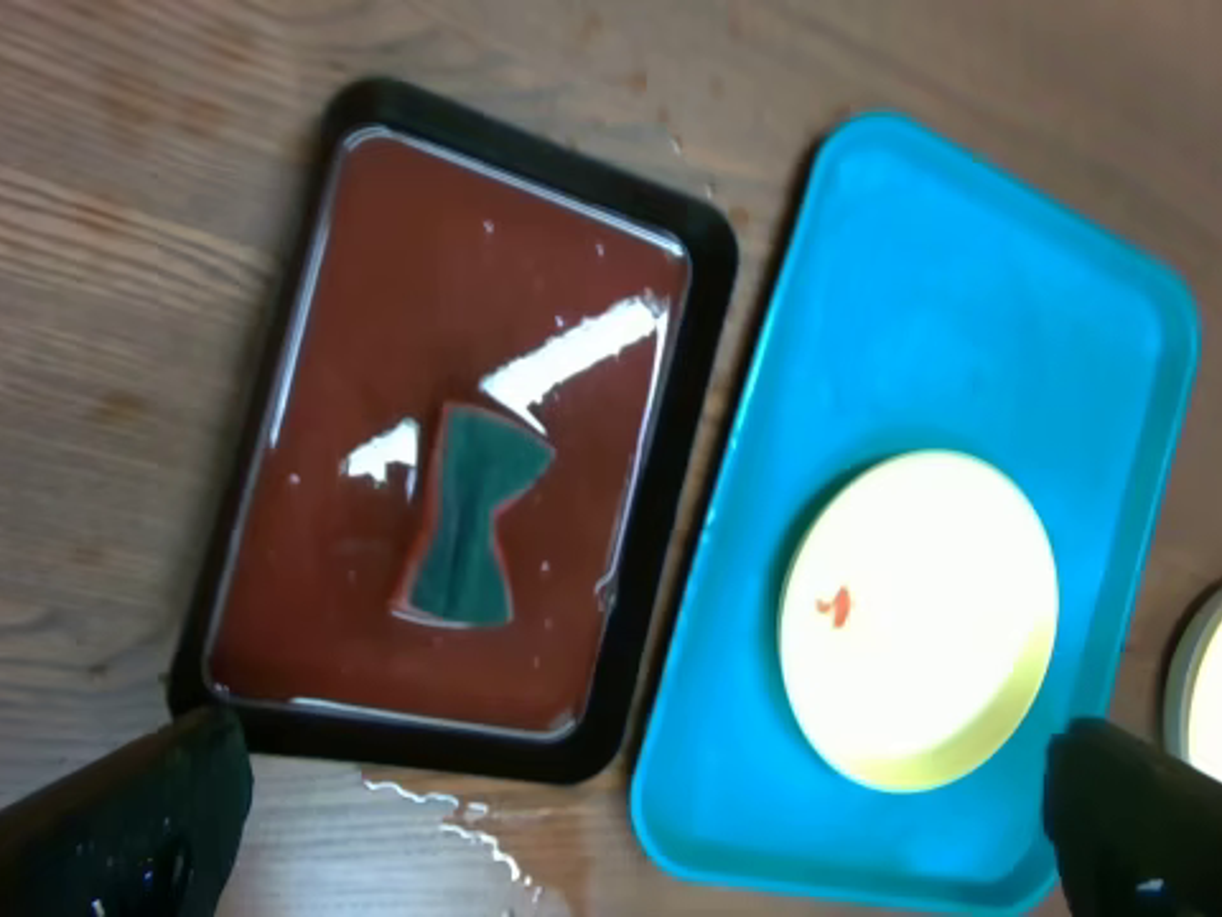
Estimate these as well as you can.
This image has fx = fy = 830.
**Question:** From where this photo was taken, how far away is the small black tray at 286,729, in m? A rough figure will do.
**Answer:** Approx. 0.35 metres

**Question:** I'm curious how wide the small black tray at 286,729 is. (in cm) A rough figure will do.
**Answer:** Approx. 20 centimetres

